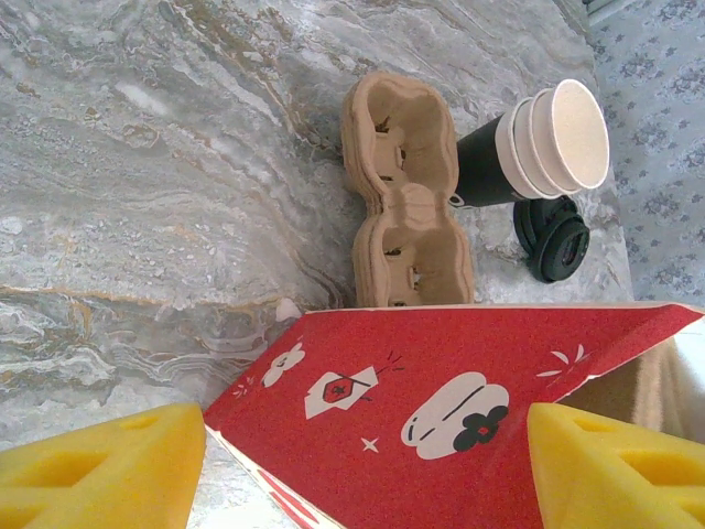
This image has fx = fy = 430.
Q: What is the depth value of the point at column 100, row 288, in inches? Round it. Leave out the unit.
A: 10
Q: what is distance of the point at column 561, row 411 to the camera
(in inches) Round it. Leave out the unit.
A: 3
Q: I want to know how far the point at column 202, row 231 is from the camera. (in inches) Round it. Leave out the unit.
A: 12
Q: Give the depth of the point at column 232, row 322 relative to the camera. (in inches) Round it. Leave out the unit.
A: 12
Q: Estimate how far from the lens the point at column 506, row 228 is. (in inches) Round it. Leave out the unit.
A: 20
